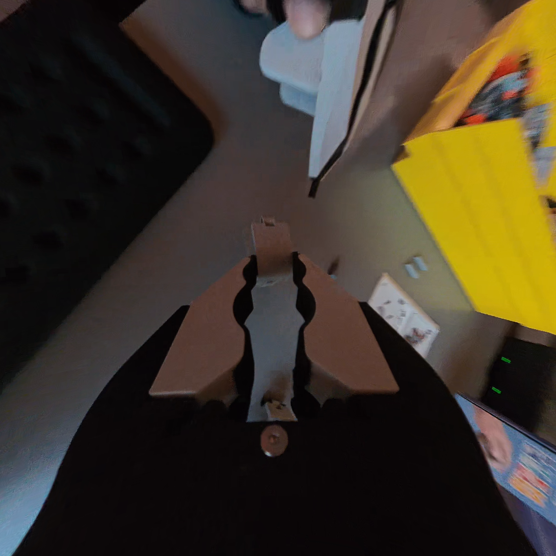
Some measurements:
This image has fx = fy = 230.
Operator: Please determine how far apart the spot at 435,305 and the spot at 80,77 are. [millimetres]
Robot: 380 mm
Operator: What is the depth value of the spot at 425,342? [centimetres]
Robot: 29.5 cm
